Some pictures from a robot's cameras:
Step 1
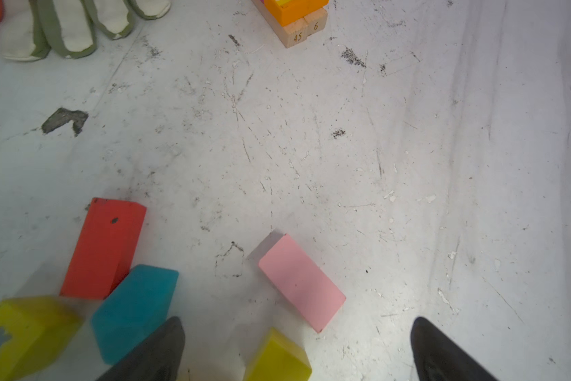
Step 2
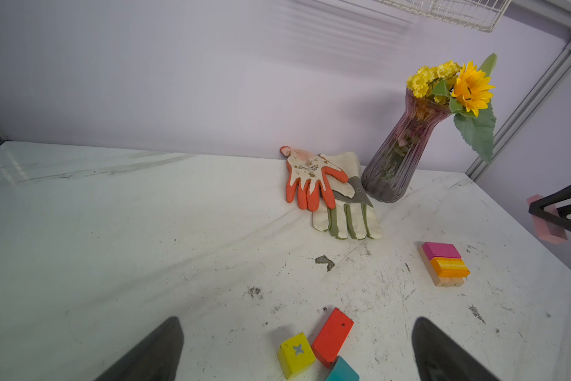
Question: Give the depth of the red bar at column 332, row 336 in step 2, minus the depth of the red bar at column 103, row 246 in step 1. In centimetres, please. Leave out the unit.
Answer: 13.1

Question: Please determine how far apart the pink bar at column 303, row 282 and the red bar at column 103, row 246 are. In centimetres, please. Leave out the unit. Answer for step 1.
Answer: 13.2

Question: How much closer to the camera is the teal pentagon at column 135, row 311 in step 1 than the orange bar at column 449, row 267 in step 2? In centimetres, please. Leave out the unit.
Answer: 25.5

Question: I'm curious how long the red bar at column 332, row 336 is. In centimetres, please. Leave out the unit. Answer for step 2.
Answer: 6.1

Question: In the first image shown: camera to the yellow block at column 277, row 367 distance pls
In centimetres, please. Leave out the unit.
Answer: 12.9

